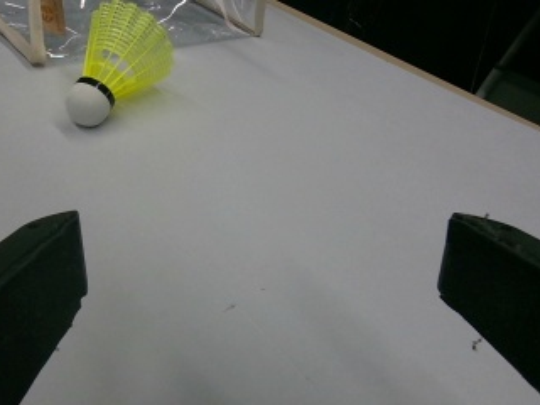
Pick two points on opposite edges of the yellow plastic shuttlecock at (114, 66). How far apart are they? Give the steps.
Real span ≈ 5.0 cm
Edges: (86, 58), (159, 80)
Span in the image = sqrt((159 - 86)^2 + (80 - 58)^2) = 76 px
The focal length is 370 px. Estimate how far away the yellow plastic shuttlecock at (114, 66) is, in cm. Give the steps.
Distance = focal length * real span / span in the image = 370 * 5.0 / 76 = 24.3 cm
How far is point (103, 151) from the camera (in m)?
0.223
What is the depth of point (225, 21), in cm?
43.3
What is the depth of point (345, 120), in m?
0.308
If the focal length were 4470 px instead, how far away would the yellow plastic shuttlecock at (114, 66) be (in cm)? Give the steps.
Distance = focal length * real span / span in the image = 4470 * 5.0 / 76 = 294.1 cm
